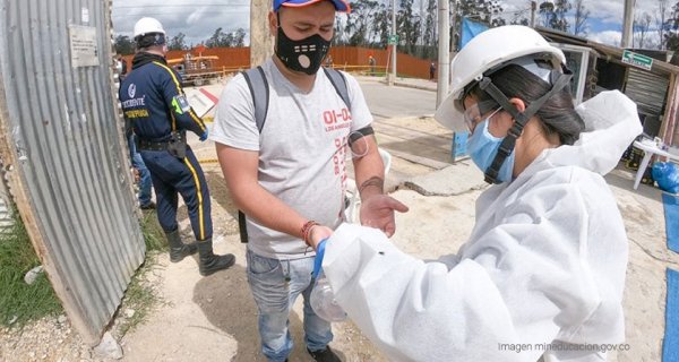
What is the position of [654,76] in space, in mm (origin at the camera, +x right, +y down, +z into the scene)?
(5523, -1834, 7344)

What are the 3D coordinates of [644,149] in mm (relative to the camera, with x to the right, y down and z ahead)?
(4688, -478, 6441)

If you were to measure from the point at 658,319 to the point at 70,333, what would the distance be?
4.13 m

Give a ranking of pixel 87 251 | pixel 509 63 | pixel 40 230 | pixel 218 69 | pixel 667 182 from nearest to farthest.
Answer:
pixel 509 63 < pixel 40 230 < pixel 87 251 < pixel 667 182 < pixel 218 69

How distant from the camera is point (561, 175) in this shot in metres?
0.93

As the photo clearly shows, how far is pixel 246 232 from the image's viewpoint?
2.08m

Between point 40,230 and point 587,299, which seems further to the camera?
point 40,230

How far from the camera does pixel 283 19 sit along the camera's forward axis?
1.68 m

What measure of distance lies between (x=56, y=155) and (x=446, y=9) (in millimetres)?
6592

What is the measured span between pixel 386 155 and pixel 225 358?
1690 mm

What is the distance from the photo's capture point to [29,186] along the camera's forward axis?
204 cm

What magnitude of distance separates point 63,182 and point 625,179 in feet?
25.7

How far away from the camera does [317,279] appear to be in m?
1.28

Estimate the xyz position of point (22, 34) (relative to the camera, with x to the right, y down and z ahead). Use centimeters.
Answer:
(-154, -71, 204)

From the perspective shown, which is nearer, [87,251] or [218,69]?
[87,251]

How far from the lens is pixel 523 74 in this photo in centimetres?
114

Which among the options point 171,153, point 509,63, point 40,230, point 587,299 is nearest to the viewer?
point 587,299

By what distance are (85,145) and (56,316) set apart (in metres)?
1.13

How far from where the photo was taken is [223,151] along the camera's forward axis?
1656 mm

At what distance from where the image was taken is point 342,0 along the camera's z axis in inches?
64.0

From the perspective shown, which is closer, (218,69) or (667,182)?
(667,182)

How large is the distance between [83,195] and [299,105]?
5.54 ft

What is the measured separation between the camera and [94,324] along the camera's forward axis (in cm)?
253
